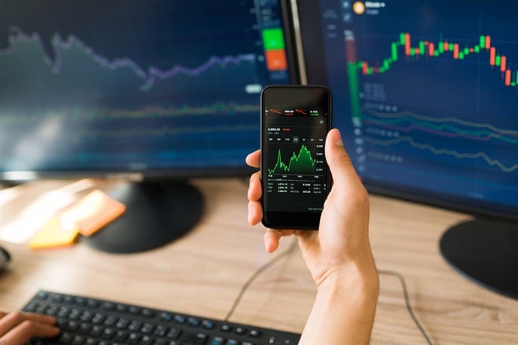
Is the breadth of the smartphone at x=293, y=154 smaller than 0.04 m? nope
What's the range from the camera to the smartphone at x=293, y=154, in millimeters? 796 mm
